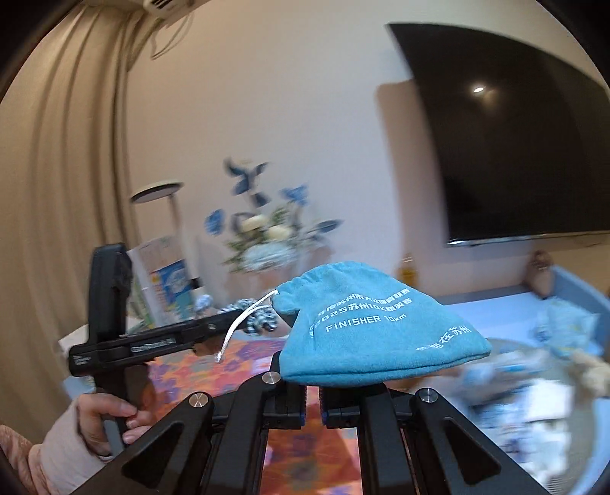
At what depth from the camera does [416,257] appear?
530mm

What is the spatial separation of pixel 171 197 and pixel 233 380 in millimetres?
539

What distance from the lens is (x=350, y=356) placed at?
69 mm

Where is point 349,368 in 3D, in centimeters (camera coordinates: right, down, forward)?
(1.3, 2.9, 6.6)

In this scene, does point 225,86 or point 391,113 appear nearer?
point 391,113

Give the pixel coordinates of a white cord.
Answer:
(235, 322)

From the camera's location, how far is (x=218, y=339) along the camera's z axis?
0.193 metres

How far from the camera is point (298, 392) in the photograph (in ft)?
0.260

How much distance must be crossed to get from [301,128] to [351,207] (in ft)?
0.776

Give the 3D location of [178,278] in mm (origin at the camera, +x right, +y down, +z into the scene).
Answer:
(-419, 26, 691)

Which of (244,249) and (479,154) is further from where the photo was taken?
(244,249)

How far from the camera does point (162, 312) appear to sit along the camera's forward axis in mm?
637

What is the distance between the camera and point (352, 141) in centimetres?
48.7

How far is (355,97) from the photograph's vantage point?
0.445 m

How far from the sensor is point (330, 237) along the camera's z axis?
1.892 feet

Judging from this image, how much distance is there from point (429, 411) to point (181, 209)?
0.817m

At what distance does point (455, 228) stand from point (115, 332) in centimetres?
53.1

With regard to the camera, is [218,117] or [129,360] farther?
[218,117]
